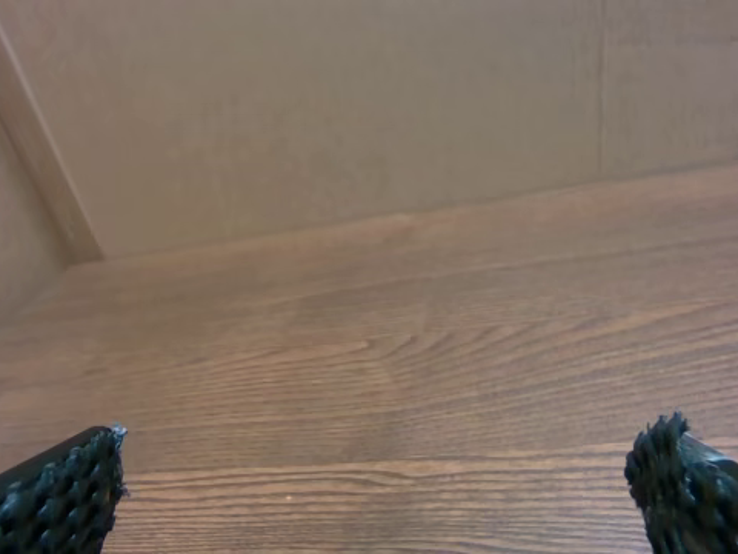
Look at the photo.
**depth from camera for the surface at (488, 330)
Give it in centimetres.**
It's 39.7 centimetres away.

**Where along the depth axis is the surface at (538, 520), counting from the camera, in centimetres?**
Estimated at 25.4 centimetres.

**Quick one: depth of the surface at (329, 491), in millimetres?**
I'd say 297 millimetres.

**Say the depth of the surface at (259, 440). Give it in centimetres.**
34.7 centimetres or so.

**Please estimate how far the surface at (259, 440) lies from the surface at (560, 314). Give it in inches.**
About 9.7 inches, straight-line.

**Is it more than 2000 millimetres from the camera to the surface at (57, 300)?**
Nope

